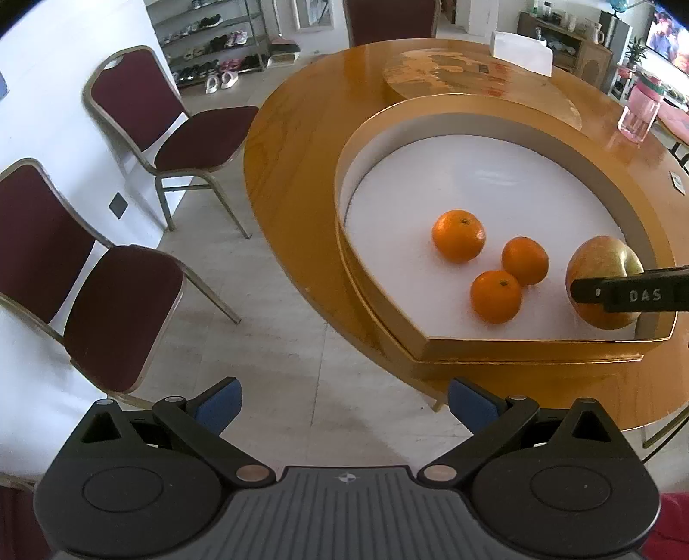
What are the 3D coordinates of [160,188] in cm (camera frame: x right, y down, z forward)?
(-80.6, -48.3, 112.6)

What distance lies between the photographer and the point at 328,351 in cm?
108.5

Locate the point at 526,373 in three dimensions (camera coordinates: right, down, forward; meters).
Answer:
(0.144, 0.058, 0.229)

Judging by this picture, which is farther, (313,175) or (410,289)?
(313,175)

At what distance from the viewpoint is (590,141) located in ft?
0.93

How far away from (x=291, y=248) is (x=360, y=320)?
4.42 inches

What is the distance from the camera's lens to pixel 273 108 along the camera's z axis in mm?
479

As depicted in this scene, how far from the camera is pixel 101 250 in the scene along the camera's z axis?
854 mm

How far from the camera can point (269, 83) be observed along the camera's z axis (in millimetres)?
2109

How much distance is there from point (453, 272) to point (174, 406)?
25.6 cm

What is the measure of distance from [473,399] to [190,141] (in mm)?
1321

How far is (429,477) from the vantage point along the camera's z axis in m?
0.06

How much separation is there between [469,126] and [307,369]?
0.89 meters

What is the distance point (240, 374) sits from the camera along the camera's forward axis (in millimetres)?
1062

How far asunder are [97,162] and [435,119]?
125.5 cm

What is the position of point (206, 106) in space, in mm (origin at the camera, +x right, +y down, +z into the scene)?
(-1172, -1589, 2055)

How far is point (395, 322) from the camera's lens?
213mm

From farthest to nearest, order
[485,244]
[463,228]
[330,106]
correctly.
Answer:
1. [330,106]
2. [485,244]
3. [463,228]

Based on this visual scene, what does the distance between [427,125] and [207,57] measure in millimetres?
3196

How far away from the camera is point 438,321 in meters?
0.26

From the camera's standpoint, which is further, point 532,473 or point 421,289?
point 421,289

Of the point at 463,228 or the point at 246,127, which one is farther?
the point at 246,127

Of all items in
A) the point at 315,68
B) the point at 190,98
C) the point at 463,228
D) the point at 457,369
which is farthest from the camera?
the point at 190,98
